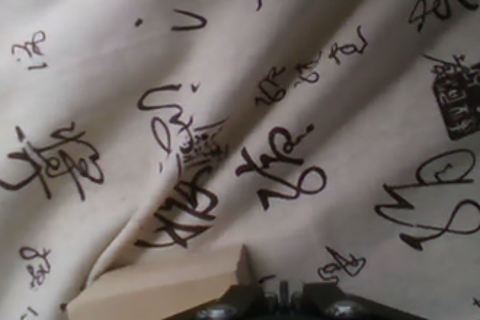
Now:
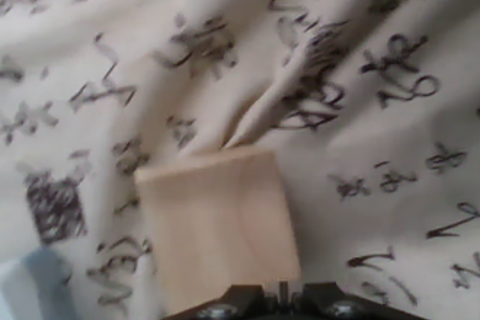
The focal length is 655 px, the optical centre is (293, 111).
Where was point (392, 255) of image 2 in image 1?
out of view
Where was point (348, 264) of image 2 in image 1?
out of view
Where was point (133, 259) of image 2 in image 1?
out of view
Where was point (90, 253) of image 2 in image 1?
out of view
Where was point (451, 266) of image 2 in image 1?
out of view
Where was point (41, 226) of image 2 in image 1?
out of view
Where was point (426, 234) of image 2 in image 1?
out of view
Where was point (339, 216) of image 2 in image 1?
out of view
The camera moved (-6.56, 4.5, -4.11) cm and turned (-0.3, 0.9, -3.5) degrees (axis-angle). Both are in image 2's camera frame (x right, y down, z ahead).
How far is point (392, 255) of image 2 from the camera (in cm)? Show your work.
Match in image 1: out of view, so can't triangulate
Depth ~ 33.7 cm
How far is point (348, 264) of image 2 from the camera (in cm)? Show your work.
Match in image 1: out of view, so can't triangulate
Depth ~ 33.6 cm
